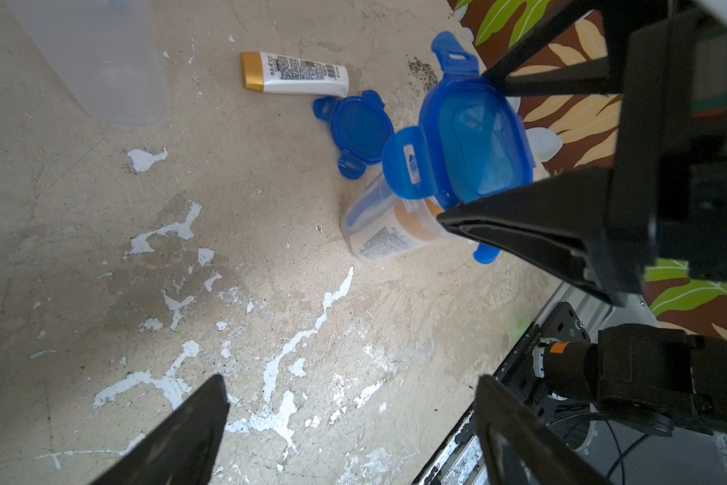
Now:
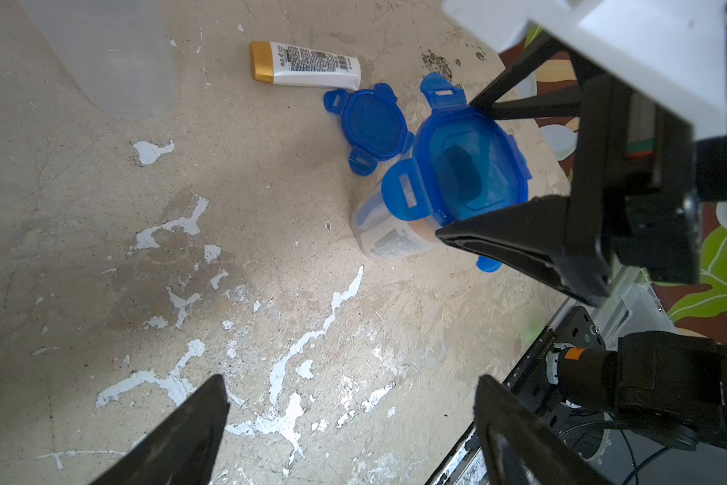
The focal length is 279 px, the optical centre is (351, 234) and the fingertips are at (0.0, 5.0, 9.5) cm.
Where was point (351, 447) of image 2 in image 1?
[344, 442]
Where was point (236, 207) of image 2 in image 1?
[229, 212]
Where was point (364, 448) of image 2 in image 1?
[356, 443]
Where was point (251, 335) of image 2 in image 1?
[244, 336]
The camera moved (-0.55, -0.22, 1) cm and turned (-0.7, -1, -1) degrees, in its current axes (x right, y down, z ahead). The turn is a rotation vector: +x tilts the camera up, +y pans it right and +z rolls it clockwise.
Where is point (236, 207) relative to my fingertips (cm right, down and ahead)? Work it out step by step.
Match in image 1: (229, 212)
Lens distortion: small
Without the rotation = (229, 212) rotated by (0.7, 1, 1) degrees = (235, 207)
Shift in x = 235 - 236 = -1 px, too small to triangulate
Depth ≈ 26.0 cm
Right of the camera ≈ -10.7 cm
Down from the camera ≈ -2.3 cm
Offset = (right, down, depth) - fingertips = (-10.7, -2.3, 26.0) - (0.0, 5.0, 9.5) = (-10.7, -7.3, 16.5) cm
Between the fingers? no
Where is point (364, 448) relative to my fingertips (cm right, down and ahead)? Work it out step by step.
Match in image 1: (356, 443)
Lens distortion: small
Without the rotation = (356, 443) rotated by (0.7, 1, 1) degrees = (357, 438)
Shift in y = 438 - 448 = -10 px
Pixels from centre = 438 - 234 = 204 px
Depth = (focal length * move down - pixels from centre * move ahead) / shift = (279 * (-0.22) - 204 * 1) / (-10) = (-61.38 - 204) / (-10) = -265.38 / (-10) = 26.5 cm
Right of the camera ≈ 1.2 cm
Down from the camera ≈ 19.1 cm
Offset = (right, down, depth) - fingertips = (1.2, 19.1, 26.5) - (0.0, 5.0, 9.5) = (1.2, 14.1, 17.0) cm
Between the fingers? no
